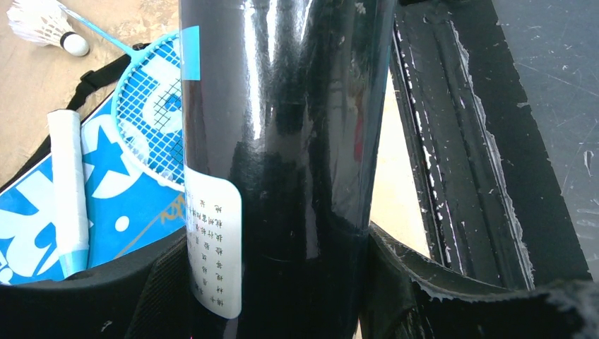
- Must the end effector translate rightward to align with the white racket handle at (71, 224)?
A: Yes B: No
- B
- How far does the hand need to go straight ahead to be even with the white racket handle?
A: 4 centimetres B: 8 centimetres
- B
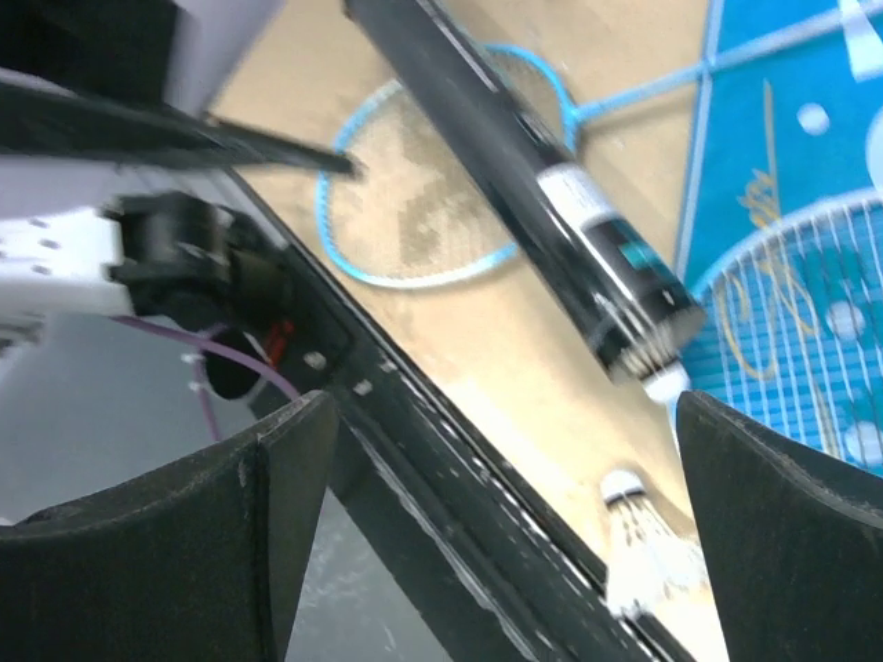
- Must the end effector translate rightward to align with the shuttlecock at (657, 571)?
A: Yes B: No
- A
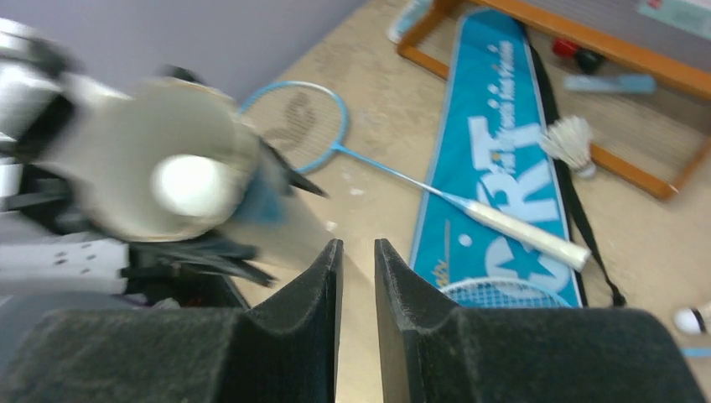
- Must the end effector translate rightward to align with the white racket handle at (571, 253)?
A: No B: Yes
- B
